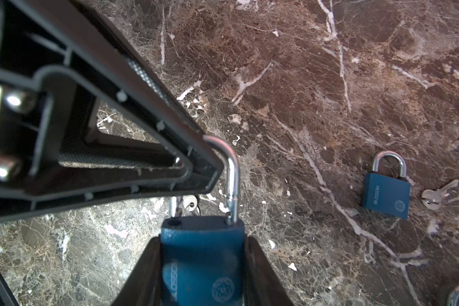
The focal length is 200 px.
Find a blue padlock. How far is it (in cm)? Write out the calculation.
Position in the image: (201, 242)
Opposite edges: (164, 220), (240, 220)
Size in the image = 240 - 164 = 76 px
Actual size ≈ 3.4 cm
Depth = focal length · actual size / size in the image = 200 · 3.4 / 76 = 8.9 cm
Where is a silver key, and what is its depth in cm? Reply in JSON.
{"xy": [432, 197], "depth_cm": 20.5}
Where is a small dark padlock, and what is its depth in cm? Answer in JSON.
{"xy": [386, 194], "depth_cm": 20.1}
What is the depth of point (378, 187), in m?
0.204
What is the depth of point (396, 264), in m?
0.201
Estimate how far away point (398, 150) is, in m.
0.221
